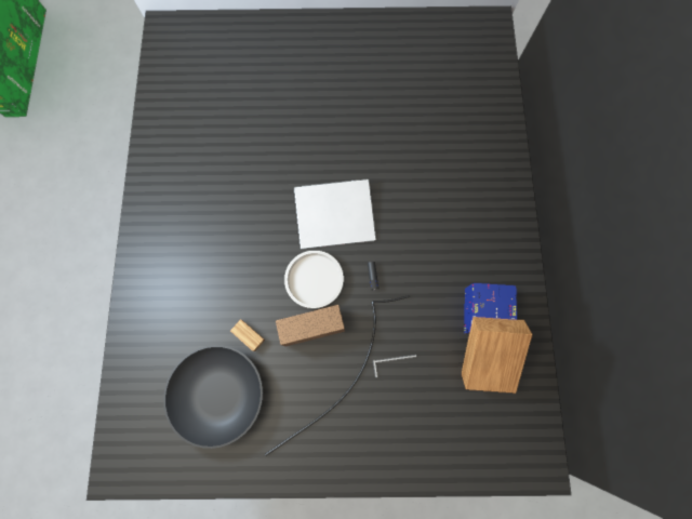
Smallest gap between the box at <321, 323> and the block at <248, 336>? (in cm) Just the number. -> 3.2
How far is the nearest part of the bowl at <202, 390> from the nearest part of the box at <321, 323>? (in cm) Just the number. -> 5.6
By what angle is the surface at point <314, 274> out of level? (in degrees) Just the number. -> 0
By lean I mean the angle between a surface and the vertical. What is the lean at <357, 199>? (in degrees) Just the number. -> 81
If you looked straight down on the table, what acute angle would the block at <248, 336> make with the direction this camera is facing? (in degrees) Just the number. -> 49
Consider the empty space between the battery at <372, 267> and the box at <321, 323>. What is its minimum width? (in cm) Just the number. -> 6.6
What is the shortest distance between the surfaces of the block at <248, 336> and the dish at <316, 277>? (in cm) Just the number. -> 8.4
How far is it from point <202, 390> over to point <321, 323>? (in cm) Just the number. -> 23.6
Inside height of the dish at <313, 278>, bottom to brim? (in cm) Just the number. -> 1.3
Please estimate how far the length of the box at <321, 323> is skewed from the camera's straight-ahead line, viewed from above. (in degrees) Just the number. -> 77
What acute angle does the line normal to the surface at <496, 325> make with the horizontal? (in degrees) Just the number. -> 40
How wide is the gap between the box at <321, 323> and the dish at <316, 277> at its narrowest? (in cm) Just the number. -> 0.9
